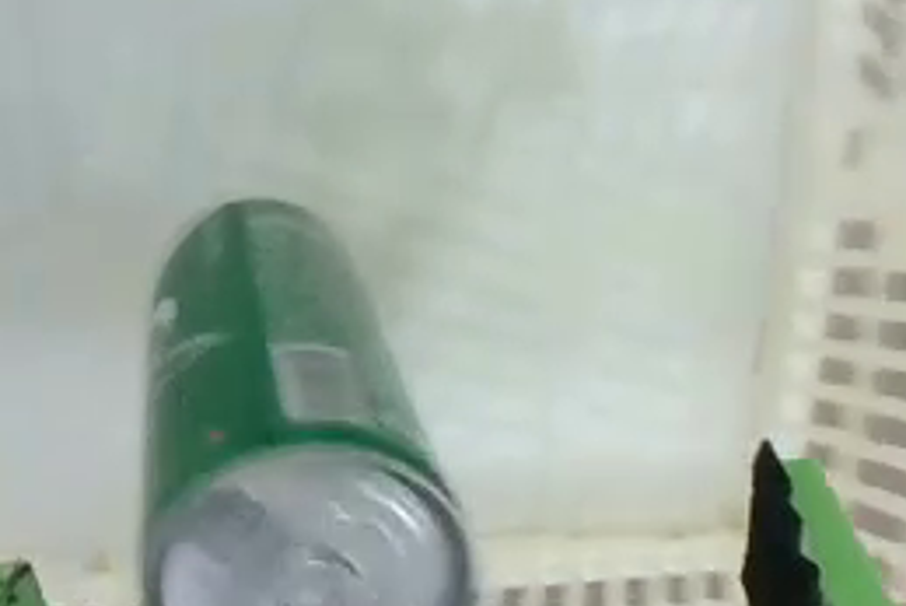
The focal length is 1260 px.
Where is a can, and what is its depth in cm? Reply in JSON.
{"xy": [309, 576], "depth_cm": 18.7}
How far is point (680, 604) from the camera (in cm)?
31.1
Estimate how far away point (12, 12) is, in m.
0.278
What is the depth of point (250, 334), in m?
0.223
